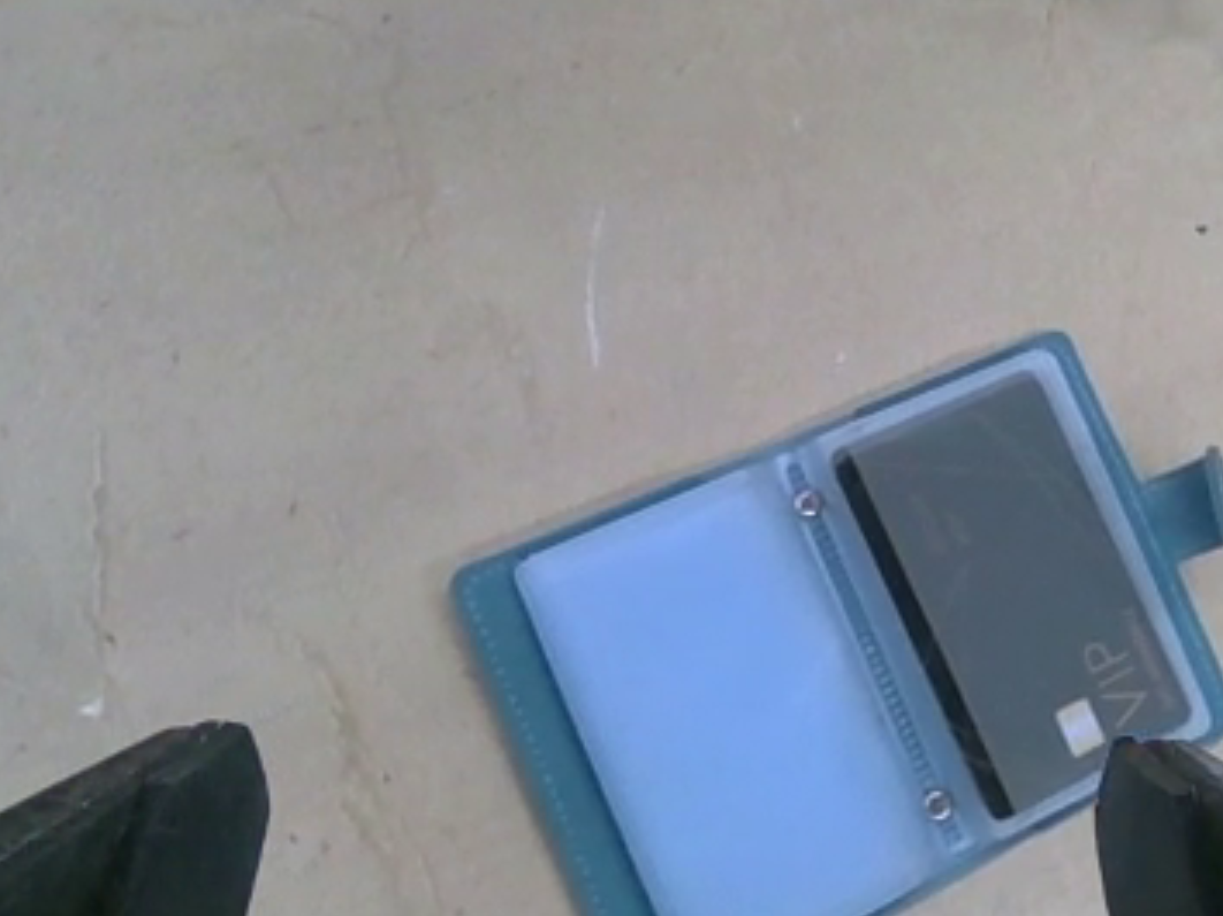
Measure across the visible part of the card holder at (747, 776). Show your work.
Physical size ~ 10.1 cm
Edges: (798, 436), (972, 869)
Apparent size = sqrt((972 - 798)**2 + (869 - 436)**2) = 467 px
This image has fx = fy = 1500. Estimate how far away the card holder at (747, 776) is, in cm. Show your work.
Distance from the camera = focal length * physical size / apparent size = 1500 * 10.1 / 467 = 32.4 cm
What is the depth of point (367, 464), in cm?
31.0
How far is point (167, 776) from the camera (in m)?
0.125
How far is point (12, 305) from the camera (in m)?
0.295
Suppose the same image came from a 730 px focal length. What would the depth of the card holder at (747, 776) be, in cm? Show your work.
Distance from the camera = focal length * physical size / apparent size = 730 * 10.1 / 467 = 15.8 cm
